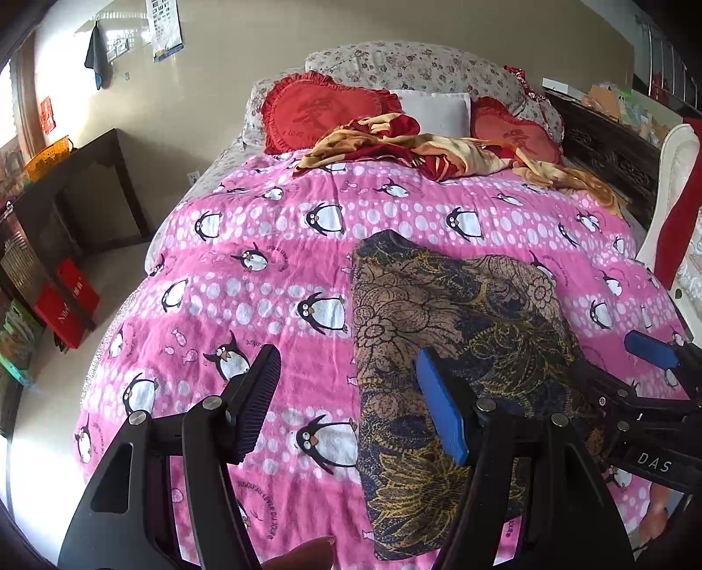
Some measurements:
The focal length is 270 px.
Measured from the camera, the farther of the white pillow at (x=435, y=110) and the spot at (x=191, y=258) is the white pillow at (x=435, y=110).
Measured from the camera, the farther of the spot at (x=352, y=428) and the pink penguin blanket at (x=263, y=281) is the pink penguin blanket at (x=263, y=281).
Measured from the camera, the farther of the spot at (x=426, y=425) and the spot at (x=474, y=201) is the spot at (x=474, y=201).
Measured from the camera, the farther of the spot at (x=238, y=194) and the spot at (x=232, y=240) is the spot at (x=238, y=194).
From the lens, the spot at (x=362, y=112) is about 67.4 cm away.
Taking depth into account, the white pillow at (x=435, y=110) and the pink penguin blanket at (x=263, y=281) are 79.1 cm apart.
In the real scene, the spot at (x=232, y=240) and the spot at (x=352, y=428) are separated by 28.7 cm, point to point.
